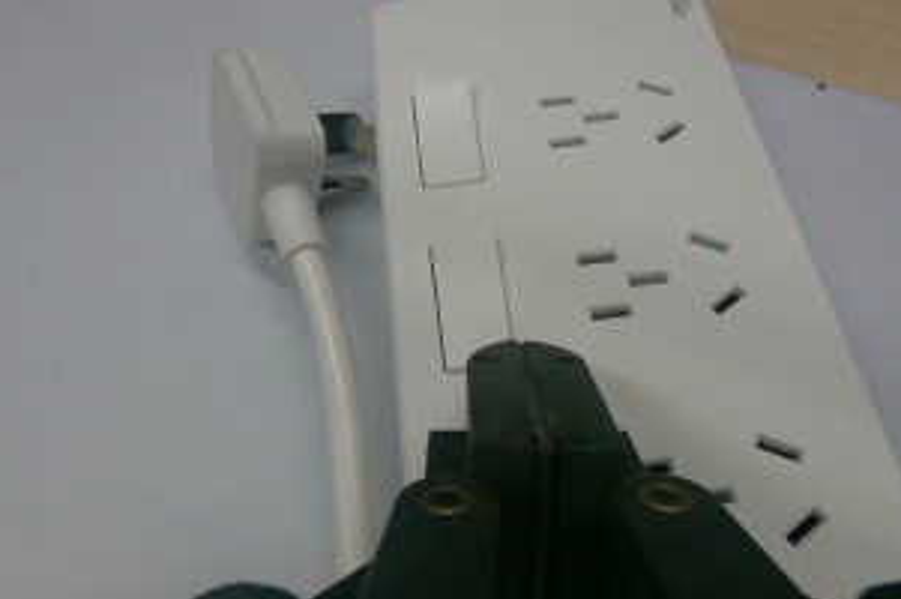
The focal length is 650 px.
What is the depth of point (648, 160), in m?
0.14
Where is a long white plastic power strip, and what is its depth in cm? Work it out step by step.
Pixel: (594, 232)
Edge pixels: (396, 324), (822, 291)
Apparent span = sqrt((822 - 396)**2 + (324 - 291)**2) = 427 px
True span ~ 8.4 cm
Depth = focal length * true span / apparent span = 650 * 8.4 / 427 = 12.8 cm
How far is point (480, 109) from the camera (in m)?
0.15
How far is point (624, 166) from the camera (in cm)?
14.2
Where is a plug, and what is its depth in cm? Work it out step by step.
Pixel: (267, 136)
Edge pixels: (267, 52), (267, 241)
Apparent span = 241 - 52 = 189 px
True span ~ 4.3 cm
Depth = focal length * true span / apparent span = 650 * 4.3 / 189 = 14.8 cm
